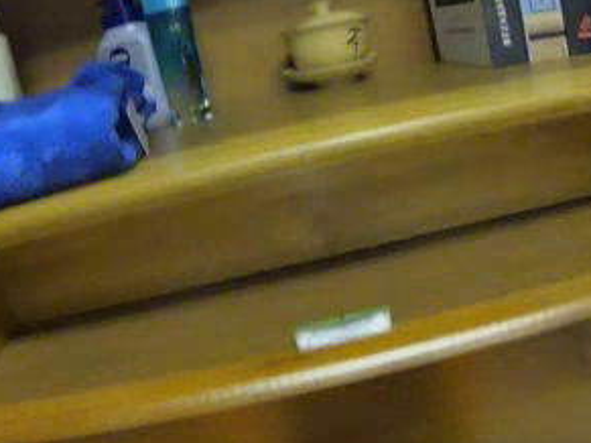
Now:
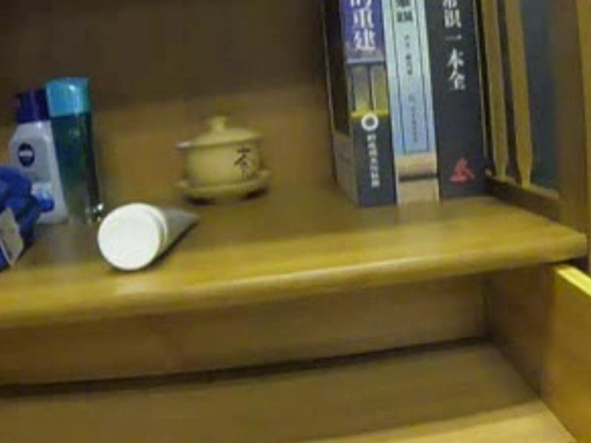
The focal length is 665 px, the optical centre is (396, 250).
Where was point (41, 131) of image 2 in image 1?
[135, 32]
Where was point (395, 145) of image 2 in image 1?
[522, 5]
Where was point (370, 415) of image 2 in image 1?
[554, 266]
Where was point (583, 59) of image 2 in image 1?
out of view
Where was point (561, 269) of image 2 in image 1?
out of view
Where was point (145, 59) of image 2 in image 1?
out of view
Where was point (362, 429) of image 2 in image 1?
[552, 278]
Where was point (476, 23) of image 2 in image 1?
out of view
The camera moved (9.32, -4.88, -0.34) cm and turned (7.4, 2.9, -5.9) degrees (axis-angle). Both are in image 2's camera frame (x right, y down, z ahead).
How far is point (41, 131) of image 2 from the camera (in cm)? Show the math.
Same point in image 1: (135, 32)
Lens distortion: too large to triangulate
Estimated depth ≈ 56.4 cm
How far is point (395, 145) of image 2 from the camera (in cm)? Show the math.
Same point in image 1: (522, 5)
Lens distortion: too large to triangulate
Estimated depth ≈ 52.7 cm
